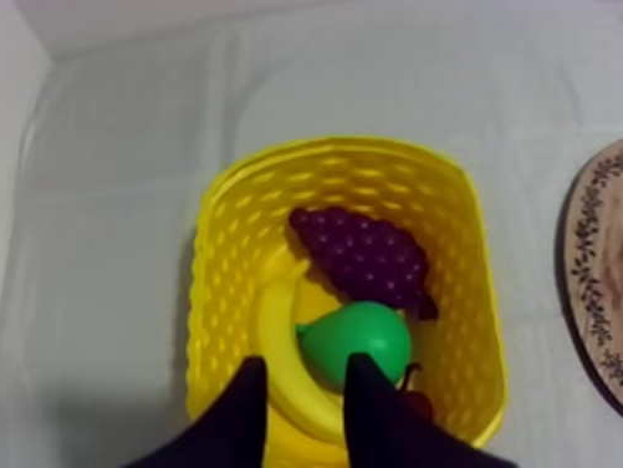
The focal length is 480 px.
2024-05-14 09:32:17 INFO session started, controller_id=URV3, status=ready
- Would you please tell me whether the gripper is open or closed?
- The gripper is open.
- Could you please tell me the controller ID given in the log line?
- URV3
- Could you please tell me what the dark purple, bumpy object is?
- A toy bunch of grapes
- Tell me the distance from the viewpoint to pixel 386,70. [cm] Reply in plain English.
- About 46.9 cm from the camera.
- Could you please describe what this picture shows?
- A yellow basket holding toy fruit, including grapes, a banana and a green pear-shaped piece, sits on a pale surface beside a round item with a patterned rim, with dark gripper fingers at the bottom edge.
